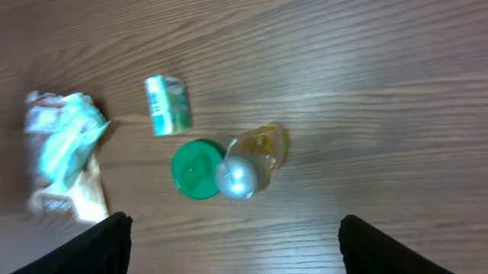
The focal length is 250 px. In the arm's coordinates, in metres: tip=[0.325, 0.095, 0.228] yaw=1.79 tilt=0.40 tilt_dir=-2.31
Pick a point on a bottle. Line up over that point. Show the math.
Bottle: at (253, 160)
Going straight down, the gripper lands at: (279, 156)
Error right in the image ≈ -0.014 m
Error up in the image ≈ 0.008 m
Image right, in the arm's axes = (cos(yaw), sin(yaw)) = (cos(1.79), sin(1.79)) = (-0.217, 0.976)
Image up, in the arm's axes = (-sin(yaw), cos(yaw)) = (-0.976, -0.217)
Move = error right · image right + error up · image up = -0.014 · (-0.217, 0.976) + 0.008 · (-0.976, -0.217) = (-0.005, -0.015) m
Goal = tip + move = (0.325, 0.095) + (-0.005, -0.015) = (0.320, 0.080) m
Distance to move = √((-0.005)² + (-0.015)²) = 0.016 m
Already lined up (within 0.02 m)? 0.016 < 0.02, so yes
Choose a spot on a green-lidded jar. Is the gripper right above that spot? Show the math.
Green-lidded jar: at (199, 156)
Going straight down, the gripper lands at: (279, 156)
Error right in the image ≈ -0.086 m
Error up in the image ≈ -0.004 m
Image right, in the arm's axes = (cos(yaw), sin(yaw)) = (cos(1.79), sin(1.79)) = (-0.217, 0.976)
Image up, in the arm's axes = (-sin(yaw), cos(yaw)) = (-0.976, -0.217)
Move = error right · image right + error up · image up = -0.086 · (-0.217, 0.976) + (-0.004) · (-0.976, -0.217) = (0.023, -0.083) m
Goal = tip + move = (0.325, 0.095) + (0.023, -0.083) = (0.348, 0.012) m
Distance to move = √(0.023² + (-0.083)²) = 0.086 m
Lined up (within 0.02 m)? 0.086 ≥ 0.02, so no
